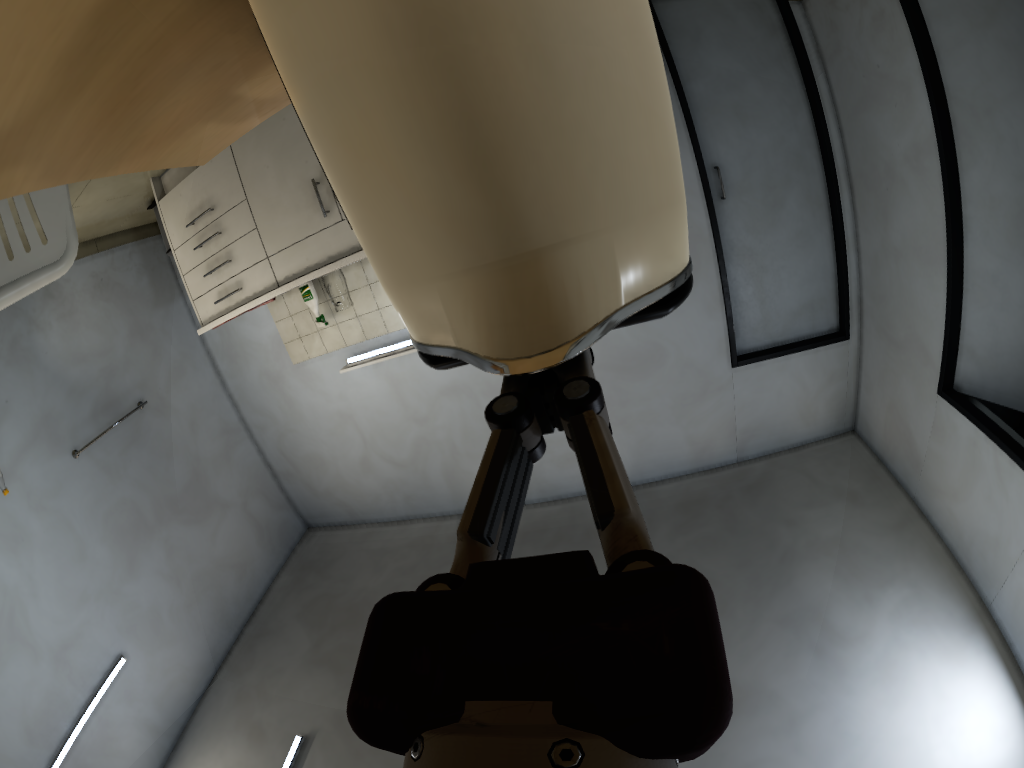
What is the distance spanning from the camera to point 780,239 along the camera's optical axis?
1.915m

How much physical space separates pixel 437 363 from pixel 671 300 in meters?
0.082

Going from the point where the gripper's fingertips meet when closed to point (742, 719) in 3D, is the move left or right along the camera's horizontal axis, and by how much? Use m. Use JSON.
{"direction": "right", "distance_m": 0.856}

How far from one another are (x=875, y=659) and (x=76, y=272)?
441.6 cm

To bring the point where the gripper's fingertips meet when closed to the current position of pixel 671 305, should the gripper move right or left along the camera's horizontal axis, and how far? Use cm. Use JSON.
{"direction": "right", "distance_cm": 4.0}

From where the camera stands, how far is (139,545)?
1741 millimetres

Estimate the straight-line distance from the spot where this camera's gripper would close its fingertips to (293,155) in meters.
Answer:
1.839

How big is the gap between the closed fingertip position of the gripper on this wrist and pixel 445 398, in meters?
2.419

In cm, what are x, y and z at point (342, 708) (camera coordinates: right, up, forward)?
(-84.7, -162.2, 163.2)

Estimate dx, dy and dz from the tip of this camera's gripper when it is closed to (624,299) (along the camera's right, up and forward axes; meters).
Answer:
(0.021, 0.020, -0.009)

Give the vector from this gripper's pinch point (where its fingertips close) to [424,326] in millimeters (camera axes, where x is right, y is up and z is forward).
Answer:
(-40, 15, 10)

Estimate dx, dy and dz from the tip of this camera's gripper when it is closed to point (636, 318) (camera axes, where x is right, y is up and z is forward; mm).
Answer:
(29, 17, 5)

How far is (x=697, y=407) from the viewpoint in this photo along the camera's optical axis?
2.331m

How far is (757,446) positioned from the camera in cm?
238.8

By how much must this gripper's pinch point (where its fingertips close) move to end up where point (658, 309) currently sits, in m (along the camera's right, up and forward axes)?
(0.035, 0.020, 0.003)

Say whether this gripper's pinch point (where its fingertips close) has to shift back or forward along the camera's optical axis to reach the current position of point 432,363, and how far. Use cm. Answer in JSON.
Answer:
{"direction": "forward", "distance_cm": 2.3}

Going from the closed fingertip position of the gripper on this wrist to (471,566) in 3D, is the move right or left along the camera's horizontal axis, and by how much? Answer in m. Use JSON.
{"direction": "left", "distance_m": 0.018}

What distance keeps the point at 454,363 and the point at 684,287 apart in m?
0.085

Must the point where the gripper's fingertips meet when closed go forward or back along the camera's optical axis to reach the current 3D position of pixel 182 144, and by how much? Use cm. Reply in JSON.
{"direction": "forward", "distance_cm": 11.5}

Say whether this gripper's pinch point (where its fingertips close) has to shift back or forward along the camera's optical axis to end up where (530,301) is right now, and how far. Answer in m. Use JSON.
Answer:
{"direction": "back", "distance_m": 0.022}
